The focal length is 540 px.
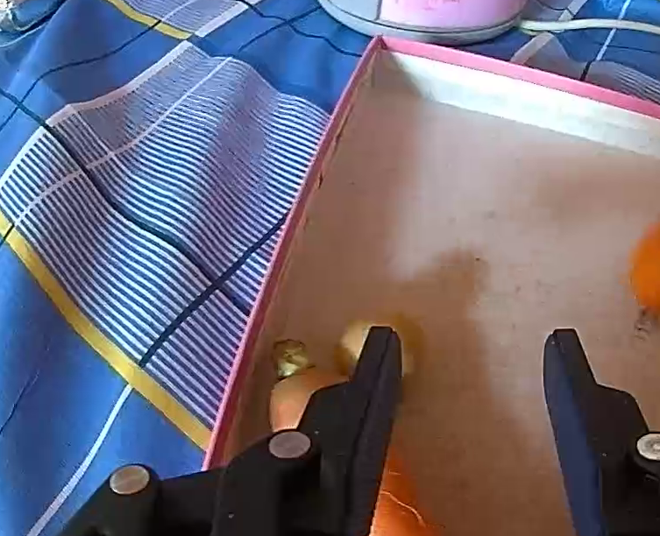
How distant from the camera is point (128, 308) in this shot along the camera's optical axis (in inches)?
7.32

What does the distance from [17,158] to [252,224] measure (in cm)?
12.7

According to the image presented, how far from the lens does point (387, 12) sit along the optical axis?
0.27 meters

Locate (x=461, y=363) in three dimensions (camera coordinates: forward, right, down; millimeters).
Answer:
(180, 44, 34)

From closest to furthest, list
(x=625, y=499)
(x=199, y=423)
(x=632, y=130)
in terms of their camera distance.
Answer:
1. (x=625, y=499)
2. (x=199, y=423)
3. (x=632, y=130)

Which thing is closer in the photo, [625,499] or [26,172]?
[625,499]

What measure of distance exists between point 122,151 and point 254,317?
0.423ft

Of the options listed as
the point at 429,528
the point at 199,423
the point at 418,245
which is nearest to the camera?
the point at 429,528

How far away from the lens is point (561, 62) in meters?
0.29

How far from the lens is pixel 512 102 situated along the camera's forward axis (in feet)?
0.81

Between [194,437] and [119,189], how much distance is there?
4.51 inches

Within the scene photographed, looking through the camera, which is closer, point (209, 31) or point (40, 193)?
point (40, 193)

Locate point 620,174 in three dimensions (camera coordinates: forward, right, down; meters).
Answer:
(0.232, 0.140, -0.044)

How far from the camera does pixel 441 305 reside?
0.634ft

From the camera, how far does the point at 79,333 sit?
18.0 cm

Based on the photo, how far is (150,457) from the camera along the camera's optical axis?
0.514ft

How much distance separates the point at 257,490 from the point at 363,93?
201 millimetres

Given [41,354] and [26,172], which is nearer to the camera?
[41,354]

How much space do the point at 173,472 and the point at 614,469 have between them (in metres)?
0.13

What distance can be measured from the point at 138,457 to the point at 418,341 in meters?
0.10

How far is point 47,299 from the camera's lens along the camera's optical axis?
185mm

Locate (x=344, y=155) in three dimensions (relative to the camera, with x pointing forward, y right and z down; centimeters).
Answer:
(22.0, 0.6, -4.6)

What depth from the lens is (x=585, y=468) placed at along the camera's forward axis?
7.4 cm
